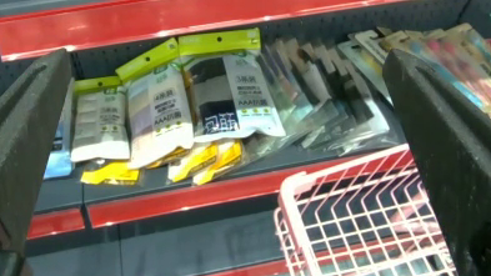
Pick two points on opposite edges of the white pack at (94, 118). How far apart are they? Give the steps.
True size ~ 8.2 cm
Opposite edges: (75, 120), (124, 117)
Apparent size = sqrt((124 - 75)**2 + (120 - 117)**2) = 49 px
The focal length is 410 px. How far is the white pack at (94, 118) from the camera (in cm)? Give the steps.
Depth = focal length * true size / apparent size = 410 * 8.2 / 49 = 68.6 cm
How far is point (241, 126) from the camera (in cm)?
61.4
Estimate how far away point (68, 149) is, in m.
0.664
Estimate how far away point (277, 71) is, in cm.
72.8
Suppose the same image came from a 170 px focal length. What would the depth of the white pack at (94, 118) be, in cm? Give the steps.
Depth = focal length * true size / apparent size = 170 * 8.2 / 49 = 28.4 cm
